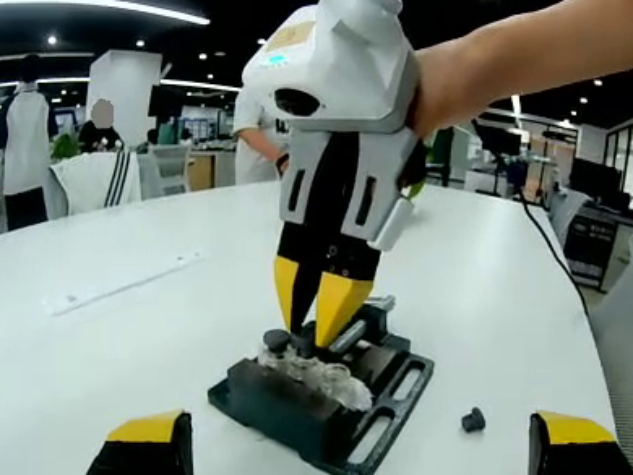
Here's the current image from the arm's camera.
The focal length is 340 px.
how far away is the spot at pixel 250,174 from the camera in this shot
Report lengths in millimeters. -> It's 1792 mm away.
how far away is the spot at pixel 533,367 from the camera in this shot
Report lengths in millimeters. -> It's 294 mm away.
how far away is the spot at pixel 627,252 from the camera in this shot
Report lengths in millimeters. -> It's 1894 mm away.
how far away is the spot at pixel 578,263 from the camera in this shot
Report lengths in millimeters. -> It's 2232 mm away.
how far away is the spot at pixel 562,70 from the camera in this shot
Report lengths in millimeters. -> It's 157 mm away.
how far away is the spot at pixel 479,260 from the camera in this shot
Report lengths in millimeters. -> It's 655 mm away.
